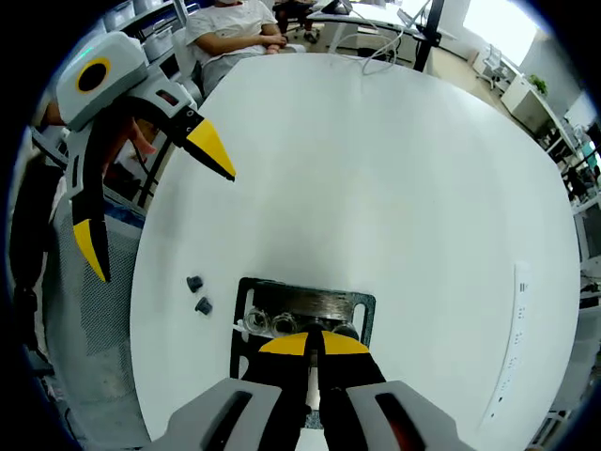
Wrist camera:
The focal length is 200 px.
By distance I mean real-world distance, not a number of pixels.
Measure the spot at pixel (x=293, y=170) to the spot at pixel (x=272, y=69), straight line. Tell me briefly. Roughly 297 mm in a straight line.
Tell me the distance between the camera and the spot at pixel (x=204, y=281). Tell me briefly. 194 mm, roughly.
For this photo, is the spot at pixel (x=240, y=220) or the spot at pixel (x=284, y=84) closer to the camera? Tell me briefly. It's the spot at pixel (x=240, y=220).
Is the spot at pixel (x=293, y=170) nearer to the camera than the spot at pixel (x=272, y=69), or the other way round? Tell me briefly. That would be the spot at pixel (x=293, y=170).
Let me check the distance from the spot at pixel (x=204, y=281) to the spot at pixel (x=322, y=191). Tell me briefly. I get 165 mm.
